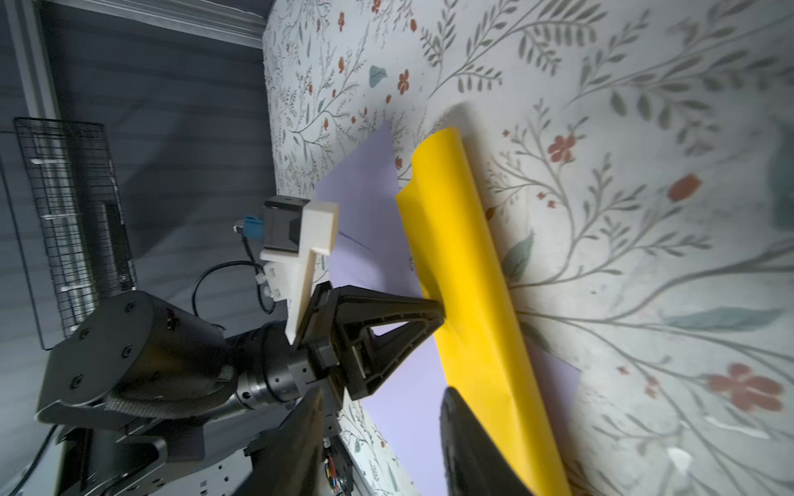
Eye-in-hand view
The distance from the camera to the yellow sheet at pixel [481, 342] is 6.5 inches.
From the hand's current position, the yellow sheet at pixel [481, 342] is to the right.
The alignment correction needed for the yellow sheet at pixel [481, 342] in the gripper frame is 2.2 inches to the right and 1.4 inches down.
